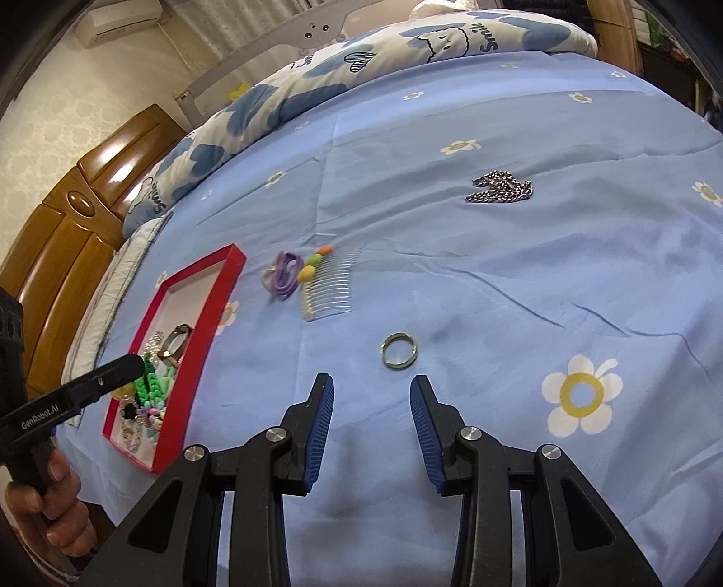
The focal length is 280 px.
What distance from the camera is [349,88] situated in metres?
0.619

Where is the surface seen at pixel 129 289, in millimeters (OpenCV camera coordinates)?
(-700, -61, 592)

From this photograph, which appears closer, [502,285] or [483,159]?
[502,285]

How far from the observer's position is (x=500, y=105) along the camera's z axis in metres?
0.317

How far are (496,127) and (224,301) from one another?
1.351 feet

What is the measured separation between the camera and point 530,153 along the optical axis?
0.764 feet

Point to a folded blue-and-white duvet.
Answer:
(362,58)

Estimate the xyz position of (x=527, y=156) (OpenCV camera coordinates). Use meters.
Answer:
(0.174, -0.167, 0.232)

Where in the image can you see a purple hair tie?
(282, 272)

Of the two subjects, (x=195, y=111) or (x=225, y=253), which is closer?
(x=225, y=253)

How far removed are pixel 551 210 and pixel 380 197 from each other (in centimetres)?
17.5

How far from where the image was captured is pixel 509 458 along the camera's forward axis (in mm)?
70

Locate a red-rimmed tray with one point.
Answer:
[199,336]

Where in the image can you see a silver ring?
(398, 351)

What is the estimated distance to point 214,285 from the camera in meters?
0.281

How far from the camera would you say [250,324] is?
25.5cm

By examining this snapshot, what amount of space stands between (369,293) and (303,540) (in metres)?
0.181

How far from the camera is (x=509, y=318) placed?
6.10 inches

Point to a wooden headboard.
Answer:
(68,216)

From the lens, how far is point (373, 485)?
131 mm

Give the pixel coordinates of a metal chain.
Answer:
[501,186]

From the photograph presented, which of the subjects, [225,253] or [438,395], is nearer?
[438,395]

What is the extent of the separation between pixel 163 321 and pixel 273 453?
41.4 cm
